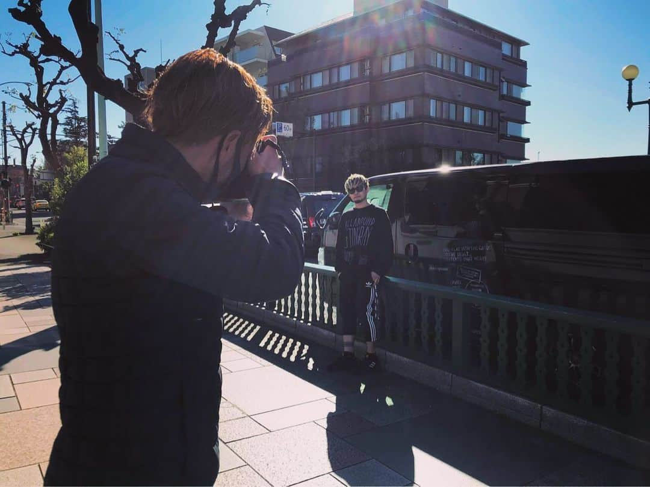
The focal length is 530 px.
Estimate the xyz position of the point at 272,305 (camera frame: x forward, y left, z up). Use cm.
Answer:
(745, 73, -87)

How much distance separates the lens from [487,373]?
14.5ft

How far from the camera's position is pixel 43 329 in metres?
7.20

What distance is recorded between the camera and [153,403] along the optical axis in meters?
1.17

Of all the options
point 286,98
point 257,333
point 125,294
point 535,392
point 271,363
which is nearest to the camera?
point 125,294

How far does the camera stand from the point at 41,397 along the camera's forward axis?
15.1 feet

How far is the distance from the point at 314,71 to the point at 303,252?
53633mm

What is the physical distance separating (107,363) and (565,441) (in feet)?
11.6

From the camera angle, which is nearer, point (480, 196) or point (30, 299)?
point (480, 196)

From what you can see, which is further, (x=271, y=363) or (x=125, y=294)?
(x=271, y=363)

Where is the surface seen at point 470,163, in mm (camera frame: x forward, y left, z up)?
(48812, -13404, 7324)

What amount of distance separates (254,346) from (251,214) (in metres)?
5.25

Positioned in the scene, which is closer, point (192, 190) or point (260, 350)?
point (192, 190)

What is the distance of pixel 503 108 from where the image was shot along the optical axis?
2239 inches

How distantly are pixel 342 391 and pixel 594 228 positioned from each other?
2.97 metres

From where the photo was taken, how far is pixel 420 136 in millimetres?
44750

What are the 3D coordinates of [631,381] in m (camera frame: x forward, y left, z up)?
(3.47, -2.00, -0.90)

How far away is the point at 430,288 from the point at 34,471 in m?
3.42

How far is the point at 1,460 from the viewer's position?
344cm

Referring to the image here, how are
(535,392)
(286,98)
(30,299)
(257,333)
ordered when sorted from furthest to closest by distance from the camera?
1. (286,98)
2. (30,299)
3. (257,333)
4. (535,392)

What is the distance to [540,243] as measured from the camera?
5.66 metres

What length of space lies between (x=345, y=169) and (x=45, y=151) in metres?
28.8

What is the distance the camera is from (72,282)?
114cm
